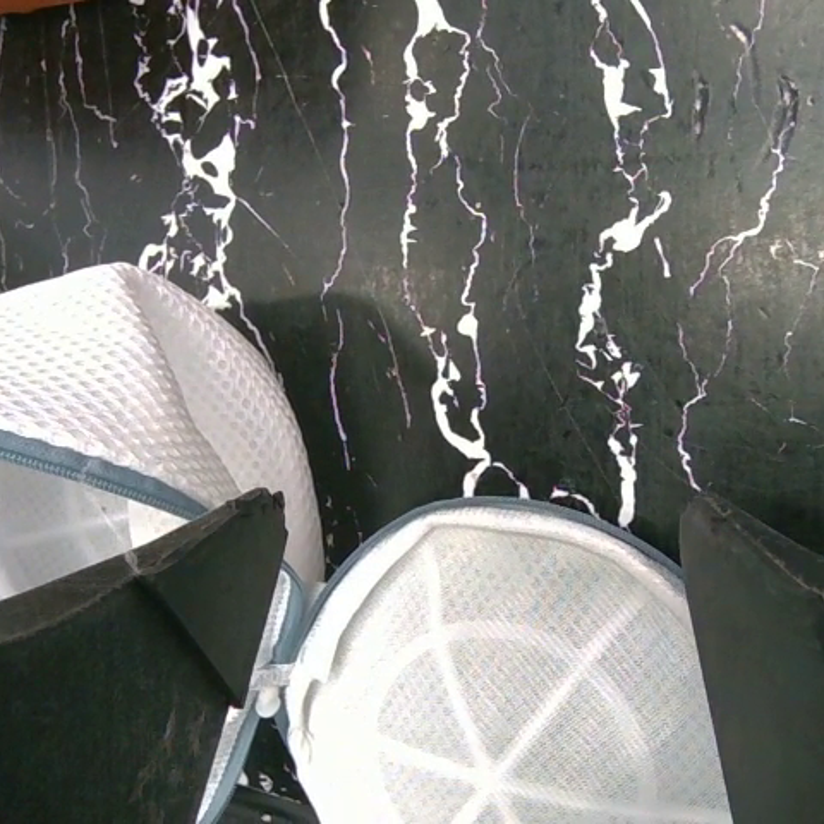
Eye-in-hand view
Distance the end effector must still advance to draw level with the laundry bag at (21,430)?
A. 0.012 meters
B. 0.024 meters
B.
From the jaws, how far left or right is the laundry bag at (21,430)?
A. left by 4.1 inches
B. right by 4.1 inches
A.
